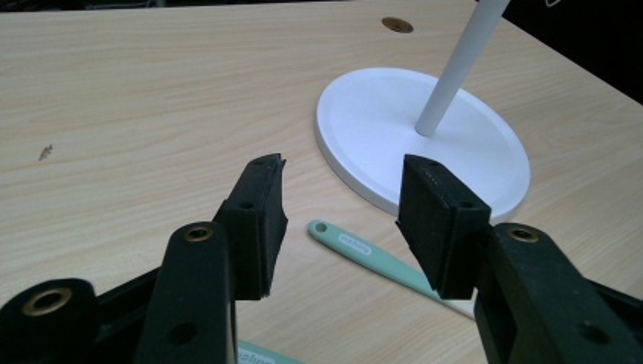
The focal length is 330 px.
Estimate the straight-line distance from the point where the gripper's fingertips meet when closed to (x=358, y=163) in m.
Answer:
0.163

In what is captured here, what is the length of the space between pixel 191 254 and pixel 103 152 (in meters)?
0.229

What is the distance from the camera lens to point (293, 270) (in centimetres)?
21.4

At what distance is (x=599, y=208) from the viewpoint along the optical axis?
1.010ft

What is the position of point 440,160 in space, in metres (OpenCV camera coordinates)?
(0.107, -0.020, 0.295)

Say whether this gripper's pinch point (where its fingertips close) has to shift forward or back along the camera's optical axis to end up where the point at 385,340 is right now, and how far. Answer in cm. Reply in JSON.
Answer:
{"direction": "forward", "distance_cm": 8.5}

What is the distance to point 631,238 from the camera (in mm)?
290

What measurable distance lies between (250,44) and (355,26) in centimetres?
16.4

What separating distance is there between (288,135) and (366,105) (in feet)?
0.285

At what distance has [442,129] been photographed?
324 millimetres

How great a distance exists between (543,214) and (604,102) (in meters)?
0.289

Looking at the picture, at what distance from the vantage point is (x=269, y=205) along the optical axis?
0.087m

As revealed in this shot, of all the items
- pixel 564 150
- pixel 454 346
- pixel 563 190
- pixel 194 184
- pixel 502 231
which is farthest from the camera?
pixel 564 150

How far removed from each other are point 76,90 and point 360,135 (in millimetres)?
250

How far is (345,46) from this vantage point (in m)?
0.419

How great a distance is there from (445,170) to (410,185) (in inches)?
0.46

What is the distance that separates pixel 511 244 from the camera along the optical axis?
6.9 centimetres

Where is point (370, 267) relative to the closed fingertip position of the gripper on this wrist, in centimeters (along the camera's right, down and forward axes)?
(2.3, 5.5, 11.0)

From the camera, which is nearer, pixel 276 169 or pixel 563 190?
pixel 276 169

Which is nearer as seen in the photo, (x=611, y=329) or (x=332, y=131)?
(x=611, y=329)

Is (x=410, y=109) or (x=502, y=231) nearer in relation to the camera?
(x=502, y=231)

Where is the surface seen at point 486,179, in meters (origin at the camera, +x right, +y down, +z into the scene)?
(0.145, -0.002, 0.290)

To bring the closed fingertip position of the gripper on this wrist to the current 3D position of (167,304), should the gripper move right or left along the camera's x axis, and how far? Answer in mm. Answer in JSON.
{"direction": "left", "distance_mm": 36}

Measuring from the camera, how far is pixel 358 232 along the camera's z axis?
0.242 meters

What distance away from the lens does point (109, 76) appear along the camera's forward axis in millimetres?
302

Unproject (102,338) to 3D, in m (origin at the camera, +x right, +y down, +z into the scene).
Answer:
(-0.041, 0.029, 0.061)

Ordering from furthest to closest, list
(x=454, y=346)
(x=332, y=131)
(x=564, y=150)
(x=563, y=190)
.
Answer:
(x=564, y=150) → (x=563, y=190) → (x=332, y=131) → (x=454, y=346)
